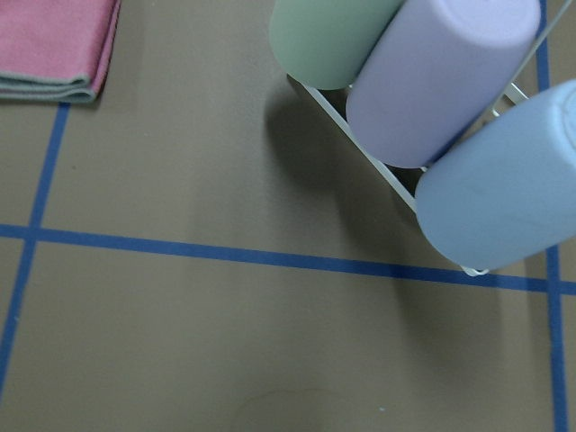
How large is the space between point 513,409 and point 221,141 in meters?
0.298

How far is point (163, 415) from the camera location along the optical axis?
296mm

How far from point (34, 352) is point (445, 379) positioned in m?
0.302

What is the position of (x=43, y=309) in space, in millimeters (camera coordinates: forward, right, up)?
(313, -185, -72)

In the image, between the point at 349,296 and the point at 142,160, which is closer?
the point at 349,296

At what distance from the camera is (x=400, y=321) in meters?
0.310

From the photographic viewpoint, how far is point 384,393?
29.9cm

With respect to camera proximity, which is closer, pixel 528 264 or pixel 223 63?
pixel 528 264

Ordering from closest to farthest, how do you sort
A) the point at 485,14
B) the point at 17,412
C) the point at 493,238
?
the point at 485,14
the point at 493,238
the point at 17,412

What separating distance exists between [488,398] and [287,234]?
0.188 m

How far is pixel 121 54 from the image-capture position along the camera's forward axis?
36.1 cm

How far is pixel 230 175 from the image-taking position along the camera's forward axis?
33.6 cm

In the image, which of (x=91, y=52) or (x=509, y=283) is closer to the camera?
(x=509, y=283)

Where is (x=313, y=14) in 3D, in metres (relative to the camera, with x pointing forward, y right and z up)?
(0.237, 0.015, 0.114)

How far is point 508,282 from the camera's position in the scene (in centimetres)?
31.6

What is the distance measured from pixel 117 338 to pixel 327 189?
0.642 ft

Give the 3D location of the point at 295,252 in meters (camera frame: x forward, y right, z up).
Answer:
(0.323, 0.006, -0.029)

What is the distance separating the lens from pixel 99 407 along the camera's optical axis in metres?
0.298

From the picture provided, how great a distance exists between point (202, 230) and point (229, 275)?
0.137ft

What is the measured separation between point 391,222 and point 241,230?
11.8cm

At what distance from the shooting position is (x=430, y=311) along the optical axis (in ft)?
1.023

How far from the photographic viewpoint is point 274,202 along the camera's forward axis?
13.05 inches

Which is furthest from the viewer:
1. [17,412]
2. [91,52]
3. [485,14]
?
[91,52]
